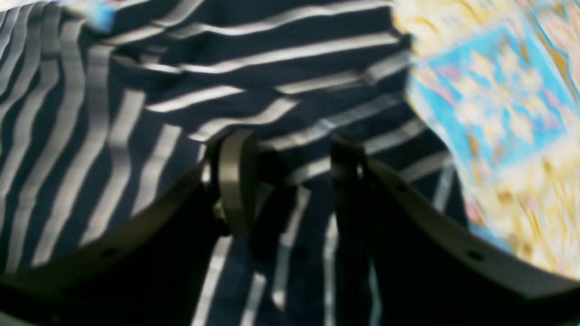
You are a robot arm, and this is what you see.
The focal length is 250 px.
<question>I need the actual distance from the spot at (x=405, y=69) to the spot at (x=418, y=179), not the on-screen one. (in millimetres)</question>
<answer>70 millimetres</answer>
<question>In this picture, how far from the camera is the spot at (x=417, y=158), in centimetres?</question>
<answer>14.8 centimetres</answer>
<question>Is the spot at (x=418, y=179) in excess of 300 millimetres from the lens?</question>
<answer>no</answer>
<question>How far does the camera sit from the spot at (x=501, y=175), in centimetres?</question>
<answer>14.6 centimetres</answer>
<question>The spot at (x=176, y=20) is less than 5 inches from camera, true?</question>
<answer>no</answer>
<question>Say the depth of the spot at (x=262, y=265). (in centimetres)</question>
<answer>14.4 centimetres</answer>
